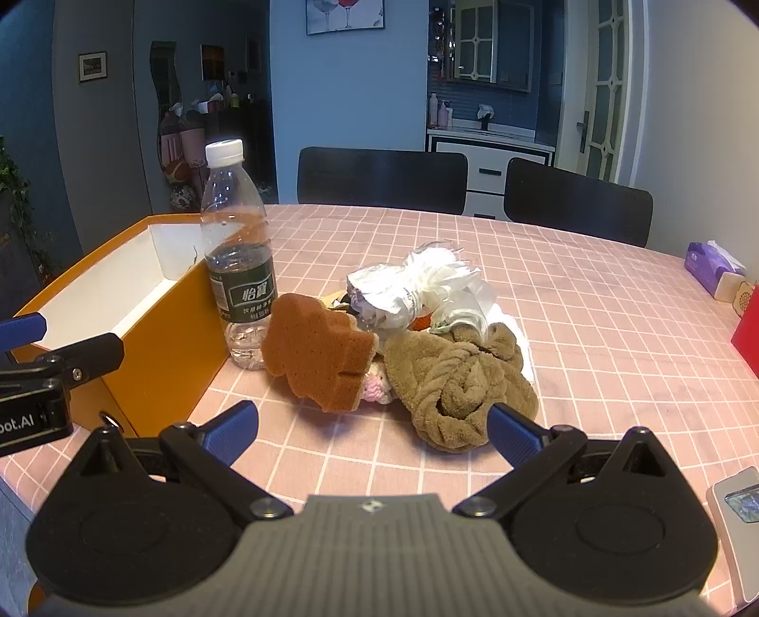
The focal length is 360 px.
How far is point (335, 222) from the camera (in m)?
0.685
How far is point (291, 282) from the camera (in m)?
0.500
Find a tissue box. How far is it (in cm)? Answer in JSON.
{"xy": [143, 288], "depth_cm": 45.5}
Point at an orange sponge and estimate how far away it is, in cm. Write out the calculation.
Position in the image: (314, 345)
Opposite edges: (300, 397), (330, 310)
Size in pixels = √((330 − 300)² + (397 − 310)²) = 92 px
True size ≈ 7.5 cm
Depth = focal length × true size / size in pixels = 360 × 7.5 / 92 = 29.3 cm
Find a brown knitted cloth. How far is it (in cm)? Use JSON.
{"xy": [449, 384], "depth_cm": 27.5}
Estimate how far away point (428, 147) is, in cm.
185.7
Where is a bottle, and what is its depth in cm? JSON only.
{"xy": [233, 219], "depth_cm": 26.8}
